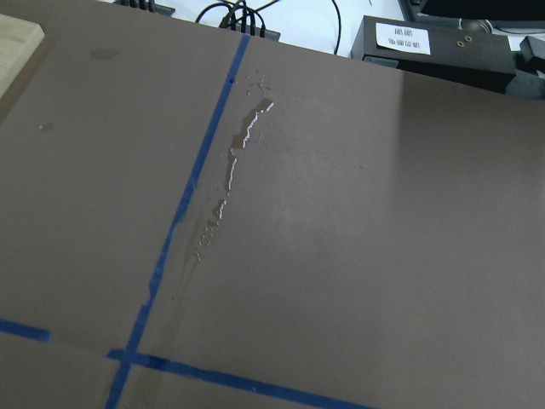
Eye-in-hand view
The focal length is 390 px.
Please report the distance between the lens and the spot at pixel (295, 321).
14 inches
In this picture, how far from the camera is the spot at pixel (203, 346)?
14 inches
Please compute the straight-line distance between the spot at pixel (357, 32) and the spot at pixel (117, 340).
23 inches
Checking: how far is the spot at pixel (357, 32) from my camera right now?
26 inches
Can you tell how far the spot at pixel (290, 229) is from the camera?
16 inches
